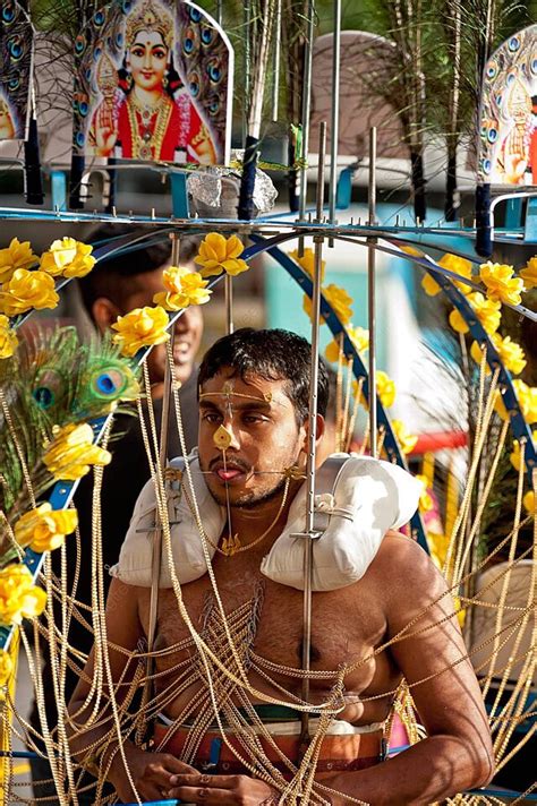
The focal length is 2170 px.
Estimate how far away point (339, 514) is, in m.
4.588
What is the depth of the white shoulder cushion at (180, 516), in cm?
482.5
